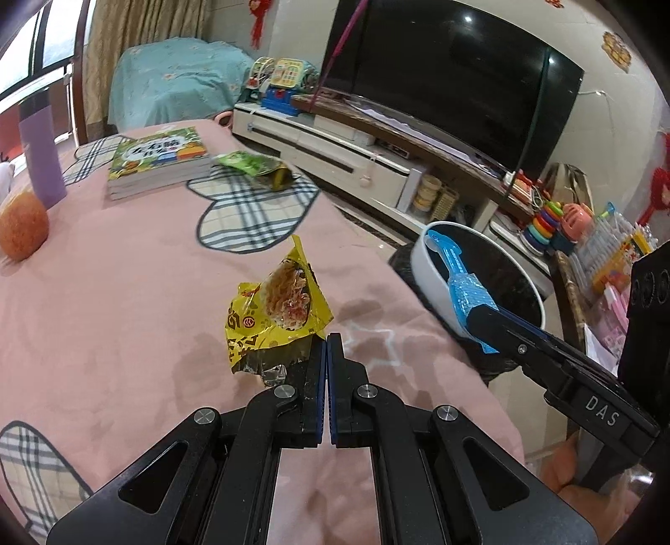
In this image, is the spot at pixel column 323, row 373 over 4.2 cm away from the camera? Yes
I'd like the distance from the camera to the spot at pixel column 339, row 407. 7.3 cm
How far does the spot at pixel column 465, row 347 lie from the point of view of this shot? 22.1 cm
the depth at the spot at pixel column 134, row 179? 26.5 cm
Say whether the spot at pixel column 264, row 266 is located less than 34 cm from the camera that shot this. Yes
